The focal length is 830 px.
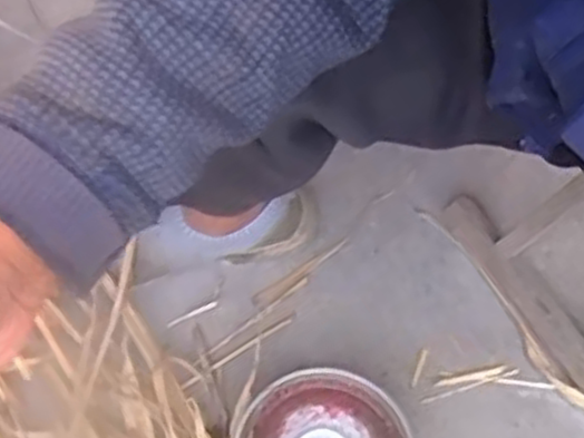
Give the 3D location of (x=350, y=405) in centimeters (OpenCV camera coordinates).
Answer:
(5.6, 18.0, 79.7)

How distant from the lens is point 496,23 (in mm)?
439

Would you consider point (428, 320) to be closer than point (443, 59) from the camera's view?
No

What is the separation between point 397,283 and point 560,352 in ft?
0.574

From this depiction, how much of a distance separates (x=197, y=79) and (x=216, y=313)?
551mm

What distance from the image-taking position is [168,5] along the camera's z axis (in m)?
0.333

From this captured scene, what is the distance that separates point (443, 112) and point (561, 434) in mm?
453

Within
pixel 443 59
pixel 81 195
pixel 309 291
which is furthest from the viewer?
pixel 309 291

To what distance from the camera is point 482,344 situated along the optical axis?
2.843 ft

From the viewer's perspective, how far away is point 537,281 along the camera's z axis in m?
0.864

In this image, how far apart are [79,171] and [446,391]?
1.976 ft

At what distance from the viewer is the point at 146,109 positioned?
32.4 cm

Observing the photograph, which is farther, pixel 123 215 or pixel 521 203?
pixel 521 203

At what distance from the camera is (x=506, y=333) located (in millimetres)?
870

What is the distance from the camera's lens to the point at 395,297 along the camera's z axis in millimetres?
884

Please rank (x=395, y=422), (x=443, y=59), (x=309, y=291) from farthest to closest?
(x=309, y=291), (x=395, y=422), (x=443, y=59)

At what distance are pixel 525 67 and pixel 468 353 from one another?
49.4cm

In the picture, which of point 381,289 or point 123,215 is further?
point 381,289

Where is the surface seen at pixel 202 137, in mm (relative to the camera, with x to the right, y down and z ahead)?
(-38, -34, 346)

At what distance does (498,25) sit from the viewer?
43.6 cm

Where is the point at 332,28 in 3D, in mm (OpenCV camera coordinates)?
(17, -82, 364)

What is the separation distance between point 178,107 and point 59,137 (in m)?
0.049

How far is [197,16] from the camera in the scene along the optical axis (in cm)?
33.4
